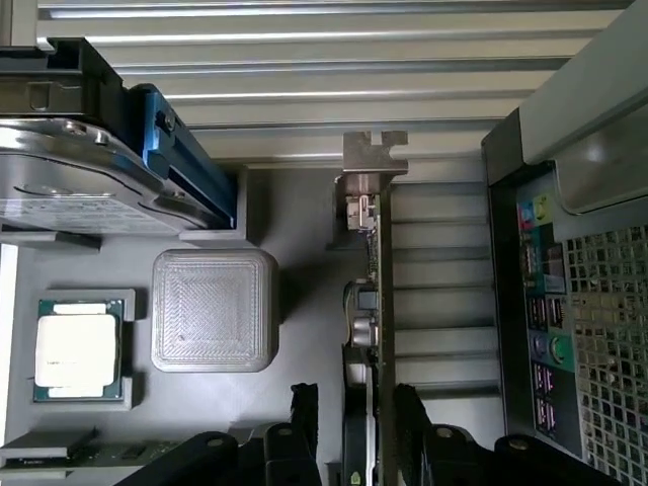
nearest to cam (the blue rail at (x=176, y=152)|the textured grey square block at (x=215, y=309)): The textured grey square block
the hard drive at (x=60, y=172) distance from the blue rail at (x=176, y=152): 1.3 inches
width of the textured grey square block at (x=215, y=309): 1.2 inches
